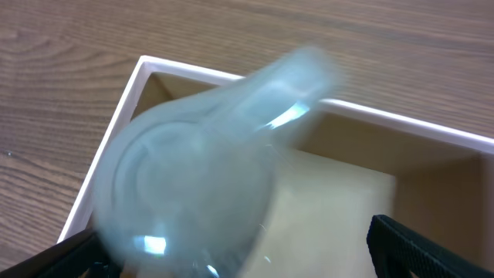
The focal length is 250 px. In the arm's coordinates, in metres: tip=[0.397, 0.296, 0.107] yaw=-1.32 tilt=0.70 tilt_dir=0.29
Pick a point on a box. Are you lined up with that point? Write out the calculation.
Box: at (436, 158)
Spot straight below the gripper: (249, 218)
Gap right in the picture: about 0.108 m
Gap up in the picture: about 0.036 m
Picture right, in the arm's axes = (cos(yaw), sin(yaw)) = (cos(-1.32), sin(-1.32)) = (0.248, -0.969)
Picture up, in the arm's axes = (-sin(yaw), cos(yaw)) = (0.969, 0.248)
Move = gap right * picture right + gap up * picture up = 0.108 * (0.248, -0.969) + 0.036 * (0.969, 0.248) = (0.062, -0.096) m
New position = tip + move = (0.397, 0.296) + (0.062, -0.096) = (0.459, 0.200) m
Length of the move = sqrt(0.062^2 + (-0.096)^2) = 0.114 m
Lined up (within 0.02 m)? 0.114 >= 0.02, so no
